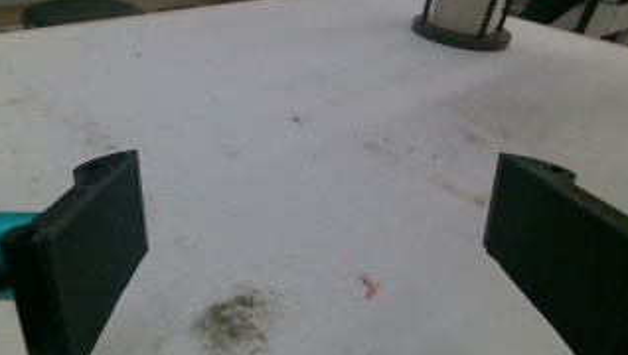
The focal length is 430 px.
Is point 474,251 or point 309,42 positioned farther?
point 309,42

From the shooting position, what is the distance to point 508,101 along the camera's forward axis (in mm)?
359

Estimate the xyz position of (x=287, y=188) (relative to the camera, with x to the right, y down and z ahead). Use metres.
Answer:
(-0.014, 0.005, 0.217)

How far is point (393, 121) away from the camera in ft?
0.982

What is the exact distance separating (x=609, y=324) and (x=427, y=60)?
0.382m

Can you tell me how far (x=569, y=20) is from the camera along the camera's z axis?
9.543 feet

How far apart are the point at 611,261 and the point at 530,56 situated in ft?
1.558

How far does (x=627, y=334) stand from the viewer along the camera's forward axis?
68 millimetres

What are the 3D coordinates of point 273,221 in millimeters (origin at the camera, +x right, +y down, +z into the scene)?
(-19, 20, 195)

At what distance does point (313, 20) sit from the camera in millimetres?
486

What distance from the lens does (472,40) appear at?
46.0cm

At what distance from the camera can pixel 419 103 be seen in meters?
0.331

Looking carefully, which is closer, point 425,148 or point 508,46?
point 425,148

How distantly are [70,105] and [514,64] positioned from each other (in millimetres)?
407

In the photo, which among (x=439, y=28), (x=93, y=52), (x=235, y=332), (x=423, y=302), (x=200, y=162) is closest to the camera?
(x=235, y=332)

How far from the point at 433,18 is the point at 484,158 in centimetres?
27.3

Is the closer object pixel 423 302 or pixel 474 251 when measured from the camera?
pixel 423 302

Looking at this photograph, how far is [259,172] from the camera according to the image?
22.5 centimetres

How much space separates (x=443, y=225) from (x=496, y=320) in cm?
5.3

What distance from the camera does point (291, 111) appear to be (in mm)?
289

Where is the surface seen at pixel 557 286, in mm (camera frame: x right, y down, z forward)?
(43, 20, 81)

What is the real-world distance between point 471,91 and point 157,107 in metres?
0.252

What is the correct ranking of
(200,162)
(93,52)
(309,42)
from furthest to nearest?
1. (309,42)
2. (93,52)
3. (200,162)
